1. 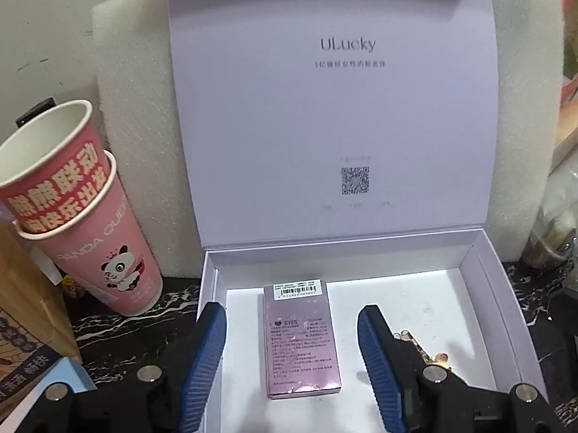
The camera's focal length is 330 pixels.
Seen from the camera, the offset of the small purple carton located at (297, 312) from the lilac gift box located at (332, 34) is 21 mm left, 185 mm down and 68 mm forward.
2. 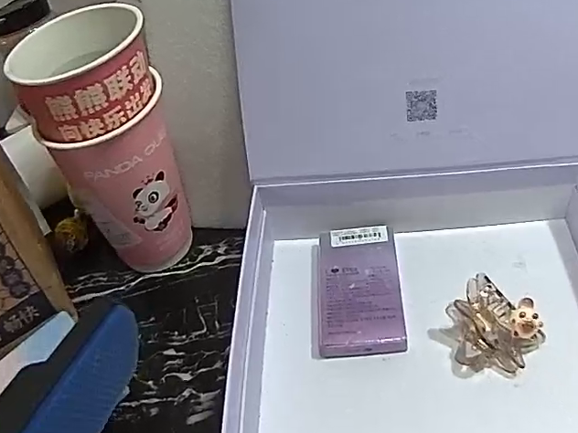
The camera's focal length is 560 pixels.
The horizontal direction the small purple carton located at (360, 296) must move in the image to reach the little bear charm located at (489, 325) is right.
